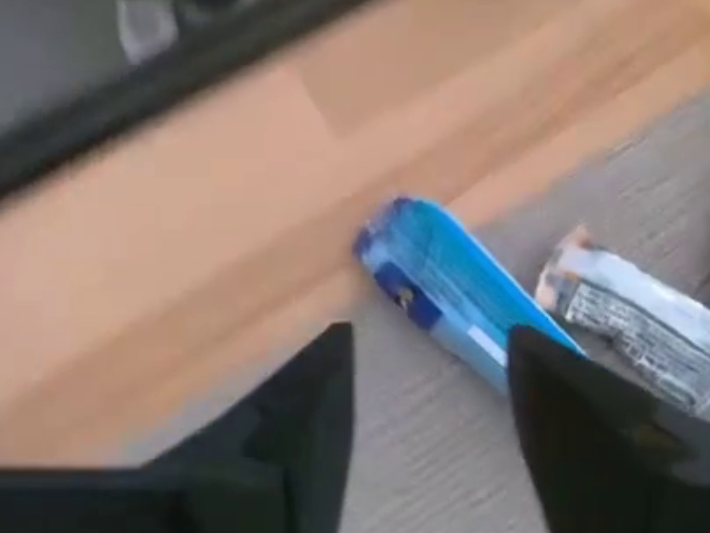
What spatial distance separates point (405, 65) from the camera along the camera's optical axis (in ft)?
0.823

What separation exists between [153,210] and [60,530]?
213 millimetres

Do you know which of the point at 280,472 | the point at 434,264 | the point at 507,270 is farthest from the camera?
the point at 507,270

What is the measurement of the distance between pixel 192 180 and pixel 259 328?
0.068 metres

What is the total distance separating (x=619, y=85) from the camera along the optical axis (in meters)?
0.252

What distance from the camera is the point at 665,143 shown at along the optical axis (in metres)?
0.246

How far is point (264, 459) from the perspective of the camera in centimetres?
6.1

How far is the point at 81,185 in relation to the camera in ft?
0.771

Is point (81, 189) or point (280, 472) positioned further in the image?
point (81, 189)

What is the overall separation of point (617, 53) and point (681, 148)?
0.053 m

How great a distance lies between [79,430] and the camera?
21.4cm

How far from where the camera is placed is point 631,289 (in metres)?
0.208

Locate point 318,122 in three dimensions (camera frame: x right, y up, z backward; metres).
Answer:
(-0.015, 0.062, -0.244)

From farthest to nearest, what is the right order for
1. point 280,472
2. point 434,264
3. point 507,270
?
1. point 507,270
2. point 434,264
3. point 280,472

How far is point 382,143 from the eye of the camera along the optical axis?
9.53 inches

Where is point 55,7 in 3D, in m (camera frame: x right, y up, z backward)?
(-0.139, 0.120, -0.266)

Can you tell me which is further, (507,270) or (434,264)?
(507,270)

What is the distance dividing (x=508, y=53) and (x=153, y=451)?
0.733 ft

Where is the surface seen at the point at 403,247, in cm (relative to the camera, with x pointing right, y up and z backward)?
(1.8, 0.7, -20.9)

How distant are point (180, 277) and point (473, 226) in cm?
12.1

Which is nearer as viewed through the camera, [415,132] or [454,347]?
[454,347]

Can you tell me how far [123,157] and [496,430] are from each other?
187 millimetres

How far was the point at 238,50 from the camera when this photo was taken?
0.807ft
